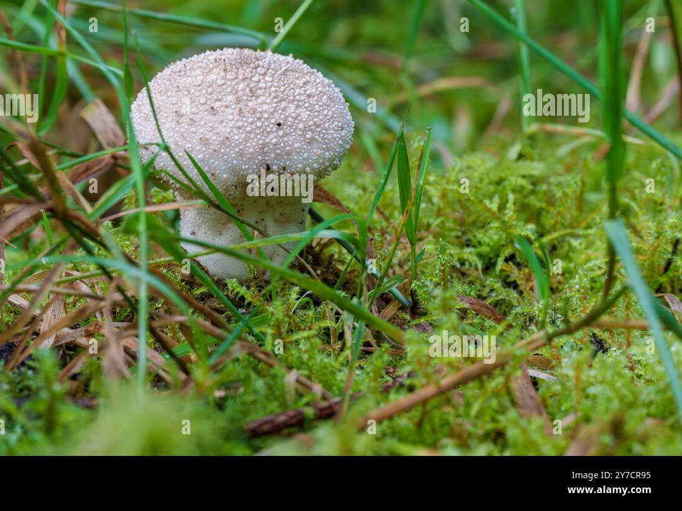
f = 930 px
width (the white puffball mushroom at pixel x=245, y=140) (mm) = 47
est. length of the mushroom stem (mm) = 30
